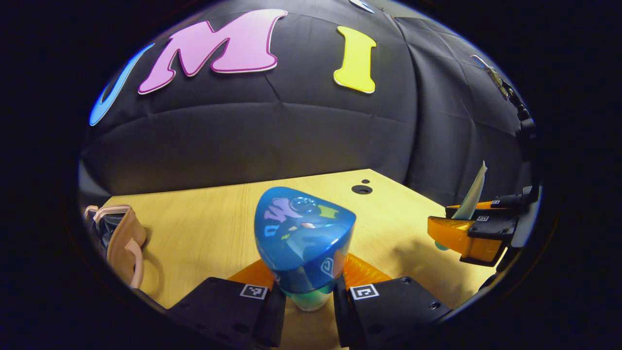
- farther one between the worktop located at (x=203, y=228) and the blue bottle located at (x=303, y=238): worktop
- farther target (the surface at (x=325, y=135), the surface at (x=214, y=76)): surface at (x=325, y=135)
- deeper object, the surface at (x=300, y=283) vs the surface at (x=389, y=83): surface at (x=389, y=83)
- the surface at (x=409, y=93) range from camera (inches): 17.1
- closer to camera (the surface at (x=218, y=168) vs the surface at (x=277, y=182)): surface at (x=218, y=168)
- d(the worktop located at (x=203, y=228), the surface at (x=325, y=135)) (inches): 14.8
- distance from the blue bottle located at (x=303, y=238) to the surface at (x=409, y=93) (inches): 26.7
